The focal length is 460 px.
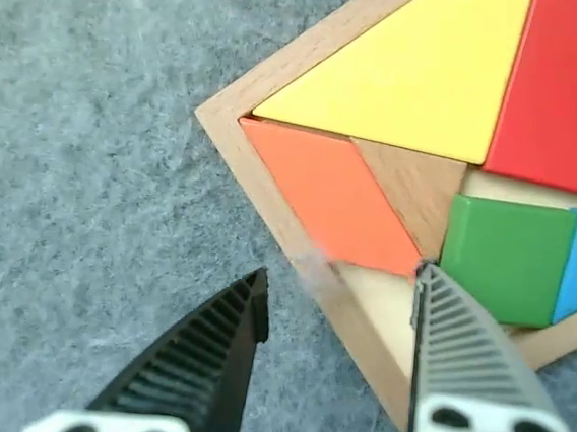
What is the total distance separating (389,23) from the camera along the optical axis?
0.129 metres

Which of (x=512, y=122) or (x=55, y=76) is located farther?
(x=55, y=76)

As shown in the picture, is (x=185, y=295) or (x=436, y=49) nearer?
(x=436, y=49)

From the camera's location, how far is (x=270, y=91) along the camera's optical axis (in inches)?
5.39

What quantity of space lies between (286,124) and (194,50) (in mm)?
39

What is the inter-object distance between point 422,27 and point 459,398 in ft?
0.322

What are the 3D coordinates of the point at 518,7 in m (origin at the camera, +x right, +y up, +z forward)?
(0.063, 0.057, 0.124)

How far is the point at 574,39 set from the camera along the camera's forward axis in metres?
0.123

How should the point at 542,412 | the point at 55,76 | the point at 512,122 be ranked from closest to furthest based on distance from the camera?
1. the point at 542,412
2. the point at 512,122
3. the point at 55,76

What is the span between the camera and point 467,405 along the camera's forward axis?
0.247 feet

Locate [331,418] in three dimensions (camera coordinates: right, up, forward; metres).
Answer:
(0.015, -0.069, 0.158)

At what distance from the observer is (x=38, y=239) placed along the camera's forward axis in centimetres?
16.4

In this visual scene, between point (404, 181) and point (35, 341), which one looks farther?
point (35, 341)

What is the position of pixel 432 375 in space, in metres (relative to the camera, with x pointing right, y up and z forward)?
(0.026, -0.029, 0.085)

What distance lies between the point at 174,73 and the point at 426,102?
3.11 inches

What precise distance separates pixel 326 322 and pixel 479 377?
0.244 ft

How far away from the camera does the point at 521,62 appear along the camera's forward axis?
4.96 inches

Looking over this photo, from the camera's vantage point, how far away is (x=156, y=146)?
0.152 m

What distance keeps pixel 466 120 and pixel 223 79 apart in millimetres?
75

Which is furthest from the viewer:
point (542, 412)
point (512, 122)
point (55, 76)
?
point (55, 76)

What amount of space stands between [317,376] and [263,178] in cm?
7.0

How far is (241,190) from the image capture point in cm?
15.1

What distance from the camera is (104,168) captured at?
0.156 metres
